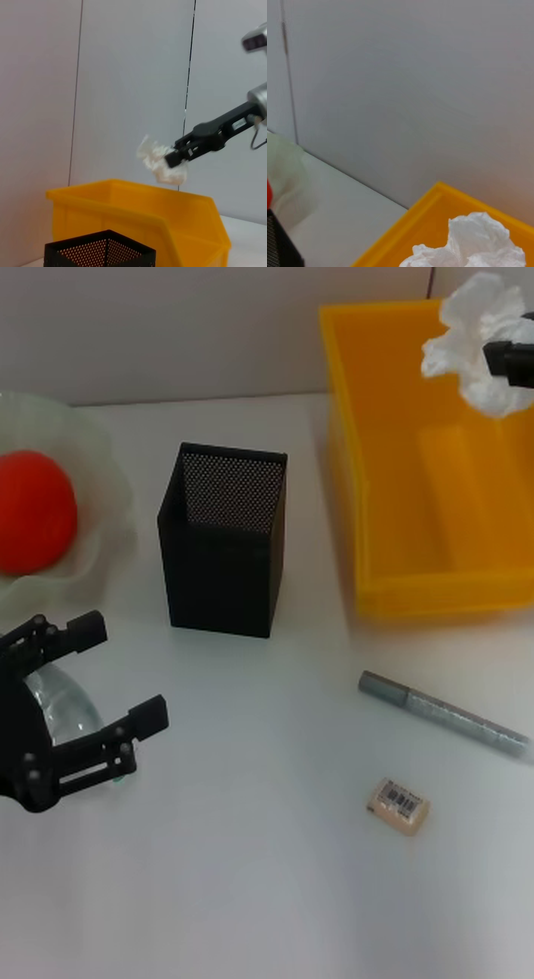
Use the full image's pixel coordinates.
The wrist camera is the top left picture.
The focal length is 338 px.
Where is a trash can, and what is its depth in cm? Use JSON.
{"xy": [139, 213], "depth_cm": 38.7}
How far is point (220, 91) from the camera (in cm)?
87.3
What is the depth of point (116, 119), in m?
0.659
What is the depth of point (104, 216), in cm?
41.4
